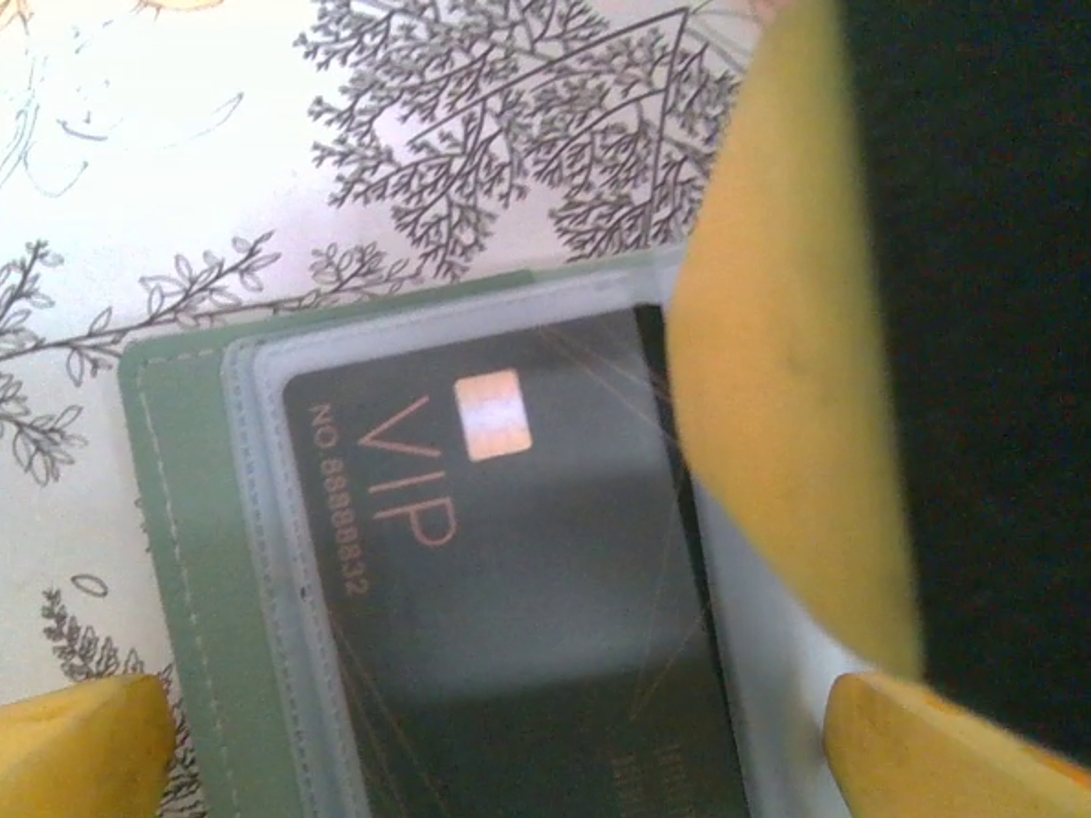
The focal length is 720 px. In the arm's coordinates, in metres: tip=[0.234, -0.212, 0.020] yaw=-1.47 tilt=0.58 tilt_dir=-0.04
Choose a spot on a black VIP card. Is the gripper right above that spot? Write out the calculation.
Black VIP card: pixel (494, 485)
Going straight down, the gripper lands at: (524, 702)
Error right in the image ≈ -0.004 m
Error up in the image ≈ 0.029 m
Image right, in the arm's axes = (cos(yaw), sin(yaw)) = (cos(-1.47), sin(-1.47)) = (0.101, -0.995)
Image up, in the arm's axes = (-sin(yaw), cos(yaw)) = (0.995, 0.101)
Move = error right · image right + error up · image up = -0.004 · (0.101, -0.995) + 0.029 · (0.995, 0.101) = (0.028, 0.007) m
Target = tip + move = (0.234, -0.212) + (0.028, 0.007) = (0.262, -0.205) m
Length of the move = √(0.028² + 0.007²) = 0.029 m
Lined up (within 0.02 m)? 0.029 ≥ 0.02, so no
